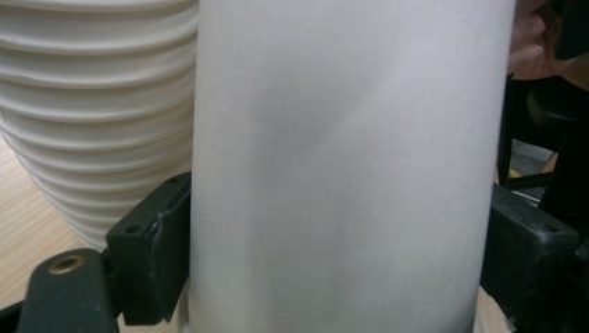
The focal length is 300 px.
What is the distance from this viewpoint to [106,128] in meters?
0.11

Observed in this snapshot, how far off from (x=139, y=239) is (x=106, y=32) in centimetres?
6.7

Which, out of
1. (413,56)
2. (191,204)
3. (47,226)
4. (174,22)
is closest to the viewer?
(413,56)

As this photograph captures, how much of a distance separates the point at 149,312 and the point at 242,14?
66 millimetres

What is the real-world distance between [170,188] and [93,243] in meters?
0.12

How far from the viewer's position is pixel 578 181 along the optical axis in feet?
1.07

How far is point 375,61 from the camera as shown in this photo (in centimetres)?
5.0

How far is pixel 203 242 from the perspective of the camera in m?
0.07

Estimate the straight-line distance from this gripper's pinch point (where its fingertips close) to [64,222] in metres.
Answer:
0.18

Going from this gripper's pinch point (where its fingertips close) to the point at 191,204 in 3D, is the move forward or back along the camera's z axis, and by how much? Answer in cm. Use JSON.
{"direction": "back", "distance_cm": 3.4}

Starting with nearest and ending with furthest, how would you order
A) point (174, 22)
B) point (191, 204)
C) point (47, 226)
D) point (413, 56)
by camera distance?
1. point (413, 56)
2. point (191, 204)
3. point (174, 22)
4. point (47, 226)

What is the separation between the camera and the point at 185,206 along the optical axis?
0.08m

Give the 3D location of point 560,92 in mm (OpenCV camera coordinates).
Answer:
(280, -79, 315)

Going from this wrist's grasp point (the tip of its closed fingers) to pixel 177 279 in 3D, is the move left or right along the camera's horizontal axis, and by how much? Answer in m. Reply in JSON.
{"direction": "left", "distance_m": 0.039}

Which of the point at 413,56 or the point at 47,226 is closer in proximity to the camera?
the point at 413,56

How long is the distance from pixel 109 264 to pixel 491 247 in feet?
0.28

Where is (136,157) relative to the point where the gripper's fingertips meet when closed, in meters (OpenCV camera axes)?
(-0.074, -0.011, 0.009)

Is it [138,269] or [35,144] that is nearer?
[138,269]

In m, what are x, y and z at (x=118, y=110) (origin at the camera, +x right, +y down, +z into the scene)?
(-0.062, -0.020, 0.105)

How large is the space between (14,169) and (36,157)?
14.2 centimetres

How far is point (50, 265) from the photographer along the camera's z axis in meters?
0.06

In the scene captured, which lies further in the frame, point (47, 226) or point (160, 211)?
point (47, 226)

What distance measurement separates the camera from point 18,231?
0.604ft

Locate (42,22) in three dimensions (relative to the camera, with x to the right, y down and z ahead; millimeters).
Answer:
(-71, -41, 84)

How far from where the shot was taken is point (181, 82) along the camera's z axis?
0.385 feet

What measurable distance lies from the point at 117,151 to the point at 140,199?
0.091 ft

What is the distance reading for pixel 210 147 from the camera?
63 mm
